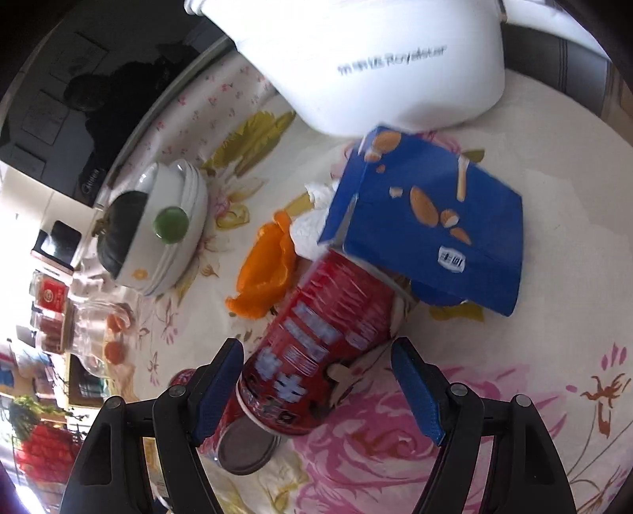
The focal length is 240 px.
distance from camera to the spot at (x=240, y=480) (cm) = 14.0
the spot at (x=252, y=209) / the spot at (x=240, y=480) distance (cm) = 23.9
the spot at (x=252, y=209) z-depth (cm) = 21.3
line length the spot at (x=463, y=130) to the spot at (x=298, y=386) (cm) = 19.8
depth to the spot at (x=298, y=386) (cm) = 9.2
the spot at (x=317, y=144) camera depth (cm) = 19.8
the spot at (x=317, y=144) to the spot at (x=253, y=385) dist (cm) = 19.8
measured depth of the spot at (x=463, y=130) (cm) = 13.3
